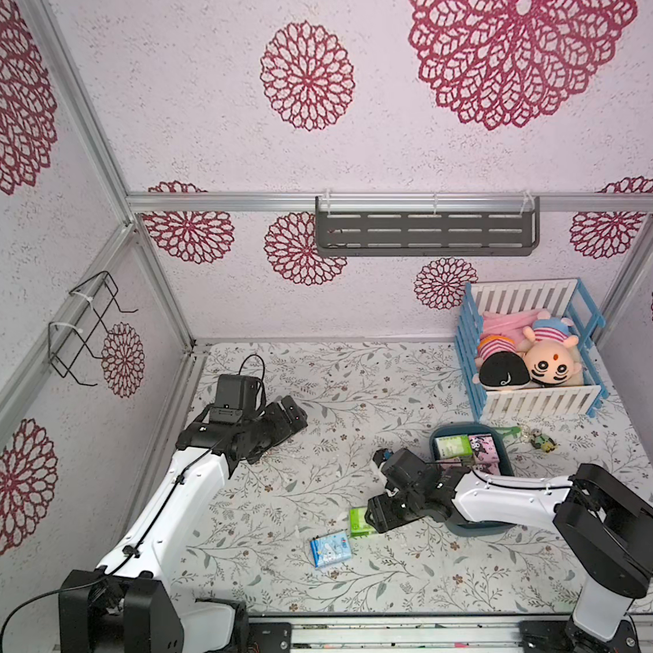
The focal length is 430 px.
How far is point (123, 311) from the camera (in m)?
0.899
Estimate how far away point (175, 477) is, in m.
0.521
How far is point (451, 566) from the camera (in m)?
0.850
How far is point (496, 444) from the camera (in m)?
0.959
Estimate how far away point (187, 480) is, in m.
0.516
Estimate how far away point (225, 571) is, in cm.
84.1
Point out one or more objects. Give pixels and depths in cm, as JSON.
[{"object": "blue tissue pack bottom", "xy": [326, 549], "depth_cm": 84.0}, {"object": "pink plush doll", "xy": [499, 364], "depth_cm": 103.1}, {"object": "blue white toy crib", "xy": [481, 297], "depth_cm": 109.9}]
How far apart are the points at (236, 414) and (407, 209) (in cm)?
60.1
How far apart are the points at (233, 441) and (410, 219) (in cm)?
63.8
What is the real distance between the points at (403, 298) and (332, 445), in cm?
45.6
